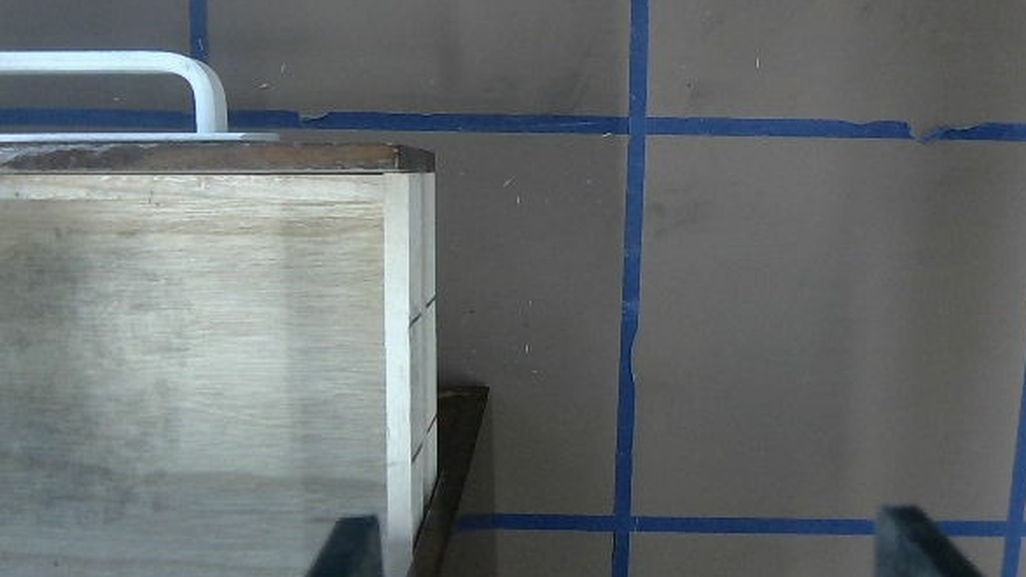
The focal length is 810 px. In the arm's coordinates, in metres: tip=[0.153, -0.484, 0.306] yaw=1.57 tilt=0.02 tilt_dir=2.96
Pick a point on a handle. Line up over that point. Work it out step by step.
Handle: pixel (212, 118)
Where the gripper would land: (586, 288)
Error right in the image ≈ -0.142 m
Error up in the image ≈ 0.092 m
Image right, in the arm's axes = (cos(yaw), sin(yaw)) = (cos(1.57), sin(1.57)) = (0.001, 1.000)
Image up, in the arm's axes = (-sin(yaw), cos(yaw)) = (-1.000, 0.001)
Move = error right × image right + error up × image up = -0.142 × (0.001, 1.000) + 0.092 × (-1.000, 0.001) = (-0.092, -0.142) m
New position = tip + move = (0.153, -0.484) + (-0.092, -0.142) = (0.061, -0.626) m
Distance to move = √((-0.092)² + (-0.142)²) = 0.169 m
Lined up to begin with (within 0.02 m)? 0.169 ≥ 0.02, so no
